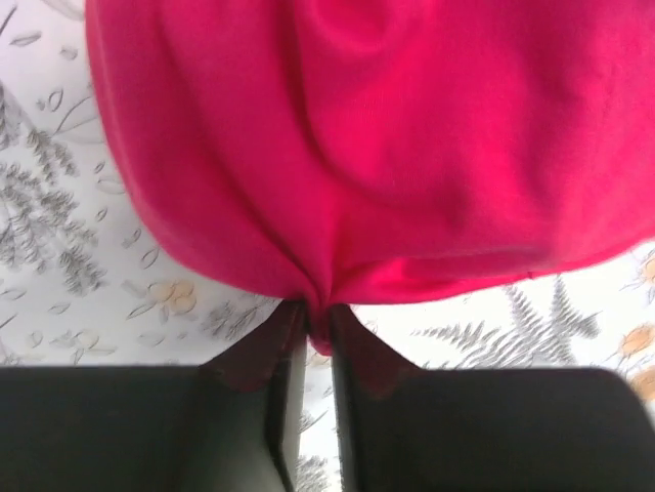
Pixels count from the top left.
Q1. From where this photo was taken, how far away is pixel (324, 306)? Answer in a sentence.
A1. It's roughly 0.140 meters from the lens.

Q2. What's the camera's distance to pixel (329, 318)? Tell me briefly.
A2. 0.140 meters from the camera.

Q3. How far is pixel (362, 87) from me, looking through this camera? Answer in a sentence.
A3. Its depth is about 0.122 meters.

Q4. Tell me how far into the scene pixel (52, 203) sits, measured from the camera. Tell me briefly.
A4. 0.128 meters.

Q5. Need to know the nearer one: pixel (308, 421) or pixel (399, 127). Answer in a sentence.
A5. Pixel (399, 127) is nearer the lens.

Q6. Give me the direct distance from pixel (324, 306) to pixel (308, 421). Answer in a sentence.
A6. They're about 0.080 meters apart.

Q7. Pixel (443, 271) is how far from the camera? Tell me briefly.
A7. Close to 0.154 meters.

